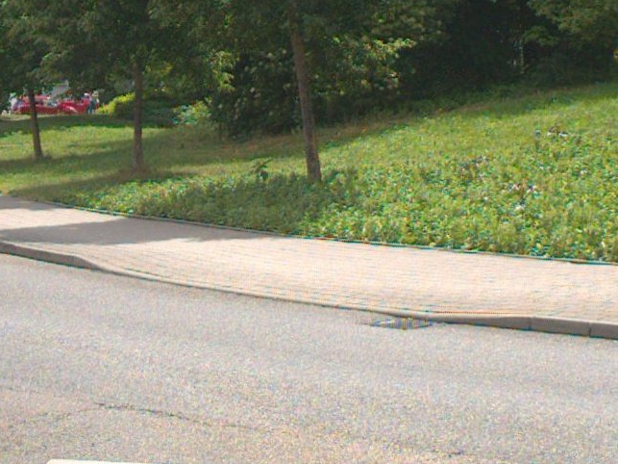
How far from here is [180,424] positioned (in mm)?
8187

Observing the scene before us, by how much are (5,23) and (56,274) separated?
73.2ft

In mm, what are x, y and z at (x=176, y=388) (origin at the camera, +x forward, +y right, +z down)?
(9284, -790, 886)

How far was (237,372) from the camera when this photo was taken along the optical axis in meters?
10.1

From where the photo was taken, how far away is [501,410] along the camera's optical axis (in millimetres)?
8917

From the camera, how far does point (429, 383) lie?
9662 mm

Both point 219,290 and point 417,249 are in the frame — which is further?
point 417,249

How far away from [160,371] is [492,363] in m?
2.18

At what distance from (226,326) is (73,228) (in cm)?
1071

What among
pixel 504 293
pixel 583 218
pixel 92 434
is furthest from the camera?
pixel 583 218

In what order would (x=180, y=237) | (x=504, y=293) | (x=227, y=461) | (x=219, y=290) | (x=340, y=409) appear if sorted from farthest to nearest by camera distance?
(x=180, y=237) > (x=219, y=290) > (x=504, y=293) > (x=340, y=409) > (x=227, y=461)

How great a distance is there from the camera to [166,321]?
41.4 ft

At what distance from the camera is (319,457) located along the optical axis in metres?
7.39

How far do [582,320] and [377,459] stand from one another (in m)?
4.95

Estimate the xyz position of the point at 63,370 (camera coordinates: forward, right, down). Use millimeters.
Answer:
(9978, -1576, 850)

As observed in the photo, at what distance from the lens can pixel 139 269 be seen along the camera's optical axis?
54.8ft

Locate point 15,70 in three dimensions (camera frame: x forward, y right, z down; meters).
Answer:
(39.00, -7.45, -3.90)

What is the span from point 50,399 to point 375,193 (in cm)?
1378

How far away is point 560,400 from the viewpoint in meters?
9.13

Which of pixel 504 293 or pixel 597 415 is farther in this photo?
pixel 504 293

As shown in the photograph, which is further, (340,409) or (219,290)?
(219,290)

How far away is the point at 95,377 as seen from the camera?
9582mm

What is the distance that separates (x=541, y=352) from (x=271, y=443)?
3846 millimetres
